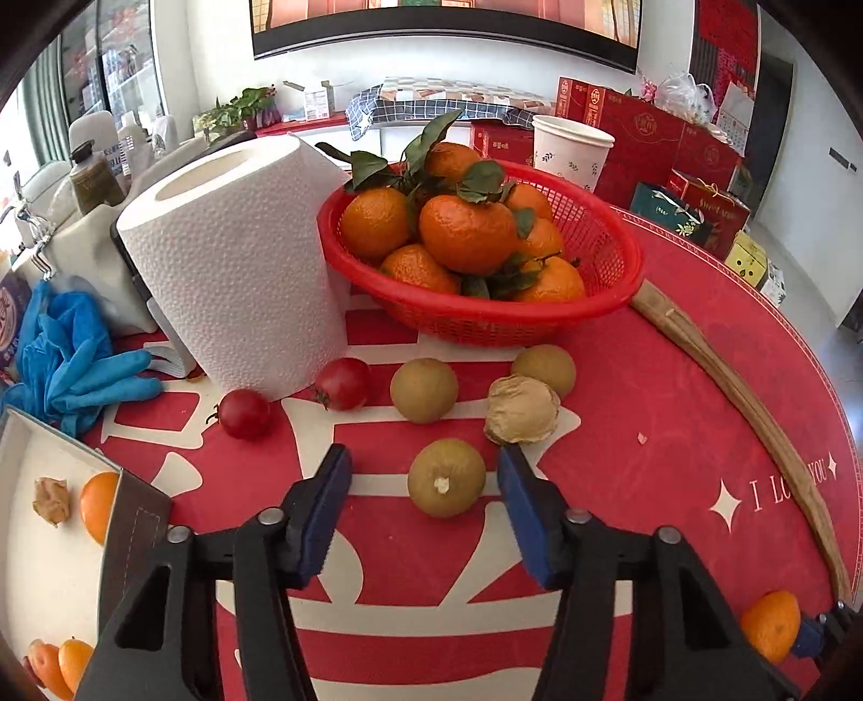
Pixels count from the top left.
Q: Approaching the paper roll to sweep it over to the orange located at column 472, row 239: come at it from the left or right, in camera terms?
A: Left.
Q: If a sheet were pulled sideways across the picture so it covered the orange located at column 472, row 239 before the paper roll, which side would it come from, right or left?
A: Right.
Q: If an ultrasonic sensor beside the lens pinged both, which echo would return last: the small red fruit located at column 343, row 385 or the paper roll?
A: The small red fruit.
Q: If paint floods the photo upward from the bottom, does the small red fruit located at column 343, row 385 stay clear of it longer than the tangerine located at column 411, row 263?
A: No.
